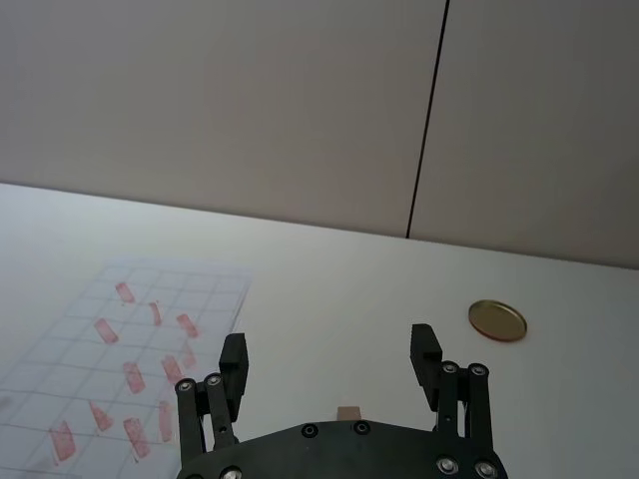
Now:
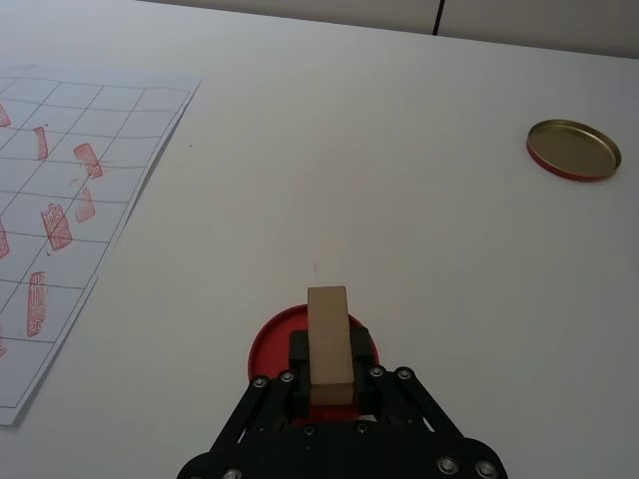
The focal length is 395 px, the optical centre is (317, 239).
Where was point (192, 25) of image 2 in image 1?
[246, 231]
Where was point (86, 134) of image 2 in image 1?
[183, 308]
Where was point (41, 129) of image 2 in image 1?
[154, 304]
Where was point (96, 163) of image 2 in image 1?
[192, 328]
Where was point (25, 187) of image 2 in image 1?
[148, 343]
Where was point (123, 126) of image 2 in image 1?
[207, 302]
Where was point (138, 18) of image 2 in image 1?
[209, 225]
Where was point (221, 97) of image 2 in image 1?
[270, 283]
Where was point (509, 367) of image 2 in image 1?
hidden
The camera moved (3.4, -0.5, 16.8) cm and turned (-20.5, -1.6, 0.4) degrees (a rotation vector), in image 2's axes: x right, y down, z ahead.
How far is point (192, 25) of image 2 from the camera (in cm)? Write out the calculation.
Same point in image 1: (246, 231)
Lens distortion: small
Corrected for the turn = (246, 231) rotated by (20.5, 1.6, -0.4) degrees = (252, 83)
Shift in x = 252 - 192 = 60 px
Pixels from centre = 252 - 317 = -65 px
Depth = (focal length * move right - pixels from centre * move ahead) / shift = (395 * 3.4 - (-65) * 16.8) / 60 = (1343 - (-1092)) / 60 = 2435 / 60 = 40.6 cm
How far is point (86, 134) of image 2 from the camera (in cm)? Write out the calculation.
Same point in image 1: (183, 308)
Lens distortion: small
Corrected for the turn = (183, 308) rotated by (20.5, 1.6, -0.4) degrees = (195, 166)
Shift in x = 195 - 86 = 109 px
Pixels from centre = 195 - 317 = -122 px
Depth = (focal length * move right - pixels from centre * move ahead) / shift = (395 * 3.4 - (-122) * 16.8) / 109 = (1343 - (-2049.6)) / 109 = 3392.6 / 109 = 31.1 cm
